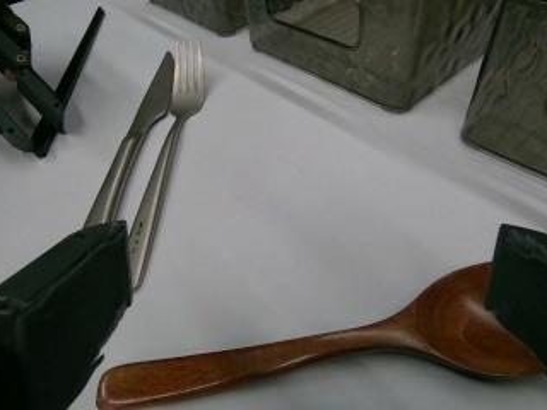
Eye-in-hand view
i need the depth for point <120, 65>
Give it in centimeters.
31.1 centimeters
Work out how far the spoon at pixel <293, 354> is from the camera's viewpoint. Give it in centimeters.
13.6 centimeters
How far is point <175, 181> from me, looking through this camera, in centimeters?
21.1 centimeters
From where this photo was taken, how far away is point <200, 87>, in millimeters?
269 millimeters
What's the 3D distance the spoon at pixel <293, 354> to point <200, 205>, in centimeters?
9.4 centimeters
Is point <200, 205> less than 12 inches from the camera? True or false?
true
